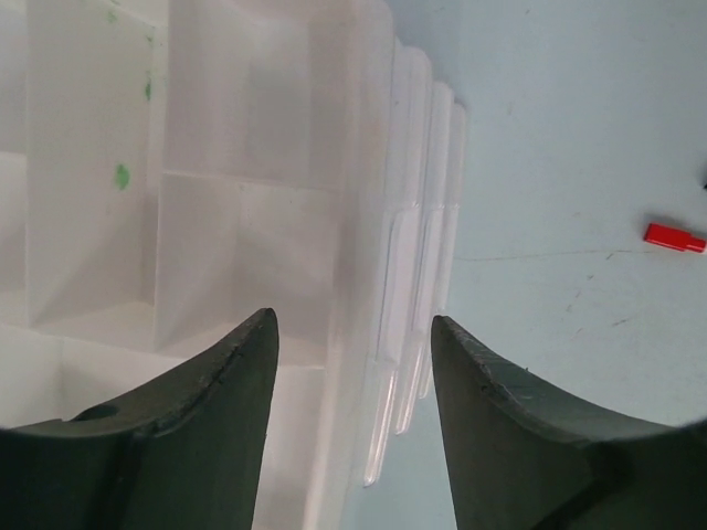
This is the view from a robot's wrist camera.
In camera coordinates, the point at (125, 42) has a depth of 7.9 inches.
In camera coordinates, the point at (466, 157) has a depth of 14.2 inches.
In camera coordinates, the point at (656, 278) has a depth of 12.7 inches.
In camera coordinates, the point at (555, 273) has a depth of 13.6 inches.
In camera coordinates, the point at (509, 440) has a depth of 2.9 inches.
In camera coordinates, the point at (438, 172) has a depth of 14.4 inches.
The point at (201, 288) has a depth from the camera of 7.7 inches.
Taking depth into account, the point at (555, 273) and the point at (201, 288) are 10.2 inches apart.
